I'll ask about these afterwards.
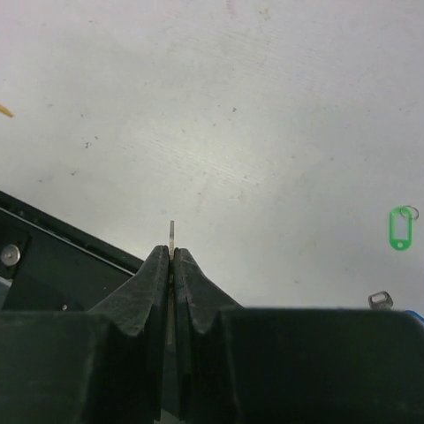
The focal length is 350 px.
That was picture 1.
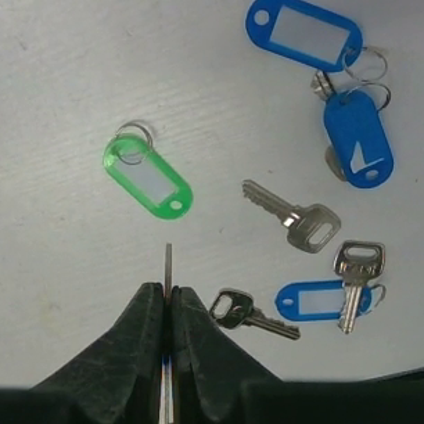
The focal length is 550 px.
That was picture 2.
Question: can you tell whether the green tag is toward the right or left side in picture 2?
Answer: Left

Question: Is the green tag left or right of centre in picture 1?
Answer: Right

